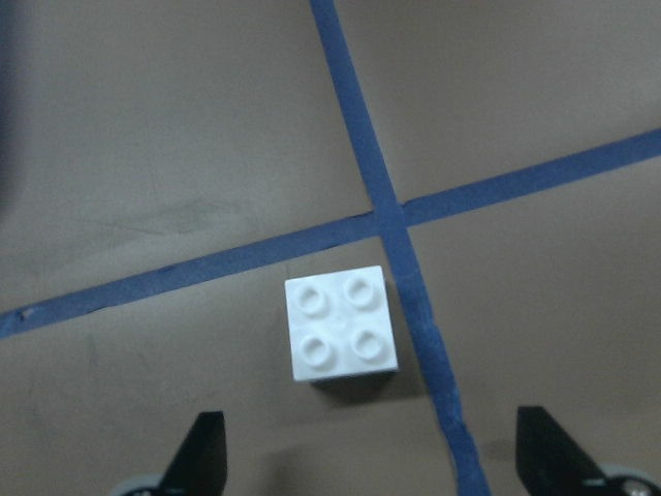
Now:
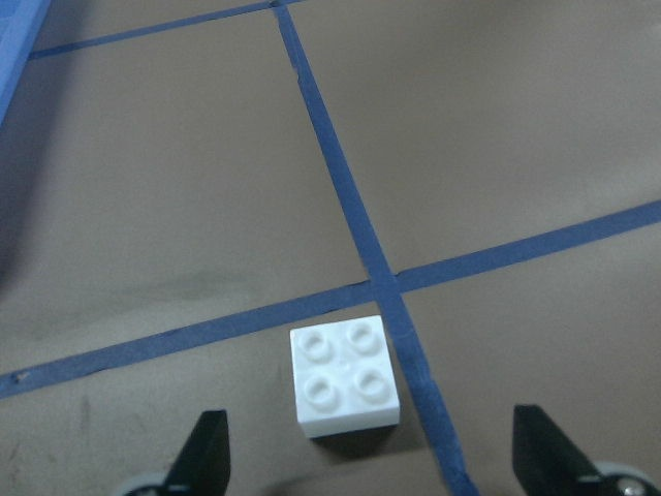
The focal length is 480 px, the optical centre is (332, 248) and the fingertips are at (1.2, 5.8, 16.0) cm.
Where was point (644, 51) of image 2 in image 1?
out of view
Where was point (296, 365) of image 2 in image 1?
[291, 318]
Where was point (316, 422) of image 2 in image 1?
[312, 379]
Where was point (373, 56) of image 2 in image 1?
out of view
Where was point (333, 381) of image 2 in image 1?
[329, 338]
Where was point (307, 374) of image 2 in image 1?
[302, 330]
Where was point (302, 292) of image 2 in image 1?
[301, 225]
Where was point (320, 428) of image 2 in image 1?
[317, 380]
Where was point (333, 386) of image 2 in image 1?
[329, 344]
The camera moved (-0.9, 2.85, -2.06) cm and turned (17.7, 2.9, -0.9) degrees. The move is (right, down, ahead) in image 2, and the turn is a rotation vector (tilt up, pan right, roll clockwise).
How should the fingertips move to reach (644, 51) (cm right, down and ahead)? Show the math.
Same point in image 1: out of view, so can't triangulate
Depth ≈ 26.9 cm
Right of the camera = (x - centre x) × depth / focal length = (644 - 332) × 26.9 / 480 = 17.5 cm
Down from the camera = (y - centre y) × depth / focal length = (51 - 248) × 26.9 / 480 = -11.0 cm
Offset = (right, down, depth) - fingertips = (17.5, -11.0, 26.9) - (1.2, 5.8, 16.0) = (16.3, -16.8, 10.9) cm
If I closed now, would that point be between the fingertips? no
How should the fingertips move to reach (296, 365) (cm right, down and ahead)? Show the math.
Same point in image 1: (291, 318)
Lens distortion: small
Corrected for the turn = (291, 318) rotated by (-17.7, -2.9, 0.9) degrees = (258, 482)
Parallax in y = 482 - 365 = 117 px
Pixels from centre = 482 - 248 = 234 px
Depth = (focal length × move down - pixels from centre × move ahead) / parallax = (480 × 2.85 - 234 × (-2.06)) / 117 = (1368 - (-482.04)) / 117 = 1850.04 / 117 = 15.8 cm
Right of the camera = (x - centre x) × depth / focal length = (296 - 332) × 15.8 / 480 = -1.2 cm
Down from the camera = (y - centre y) × depth / focal length = (365 - 248) × 15.8 / 480 = 3.9 cm
Offset = (right, down, depth) - fingertips = (-1.2, 3.9, 15.8) - (1.2, 5.8, 16.0) = (-2.4, -1.9, -0.2) cm
If I closed now, would that point be between the fingertips? no
